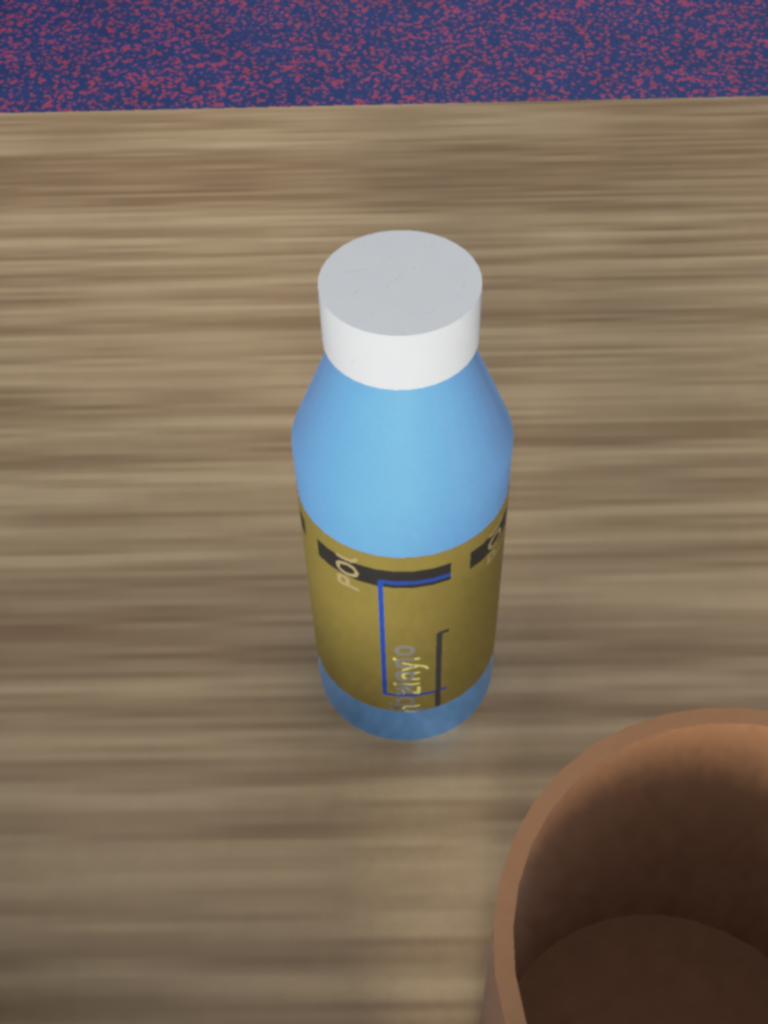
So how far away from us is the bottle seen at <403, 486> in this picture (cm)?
22.3 centimetres.
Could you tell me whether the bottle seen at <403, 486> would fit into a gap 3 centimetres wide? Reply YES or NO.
NO.
